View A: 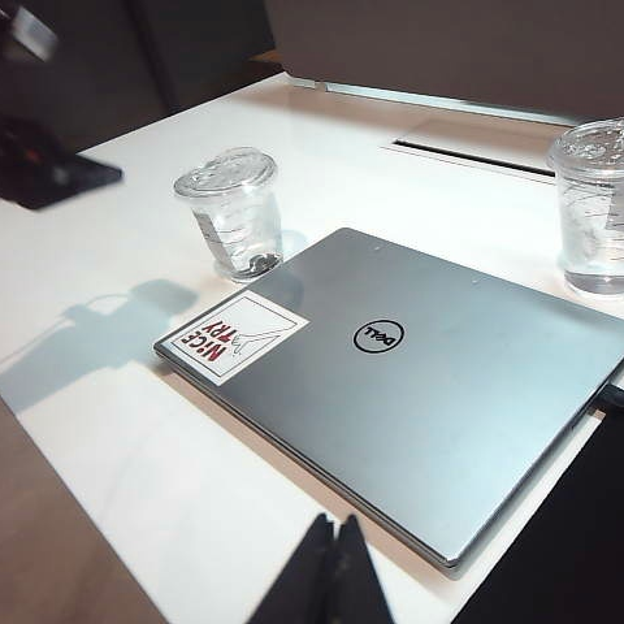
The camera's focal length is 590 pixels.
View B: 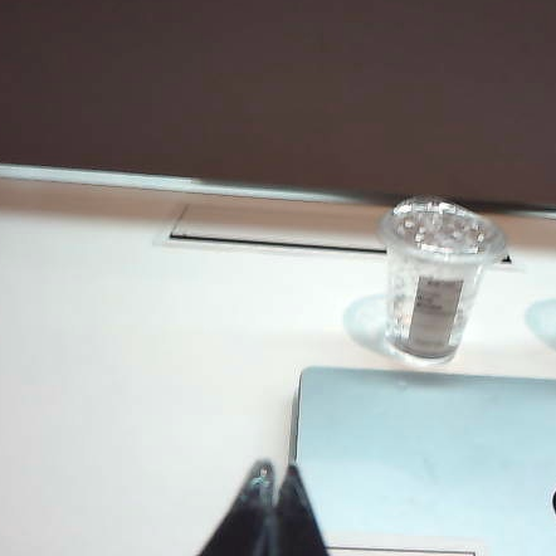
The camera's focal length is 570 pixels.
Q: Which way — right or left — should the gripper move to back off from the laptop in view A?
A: Left
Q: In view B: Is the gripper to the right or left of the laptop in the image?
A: Left
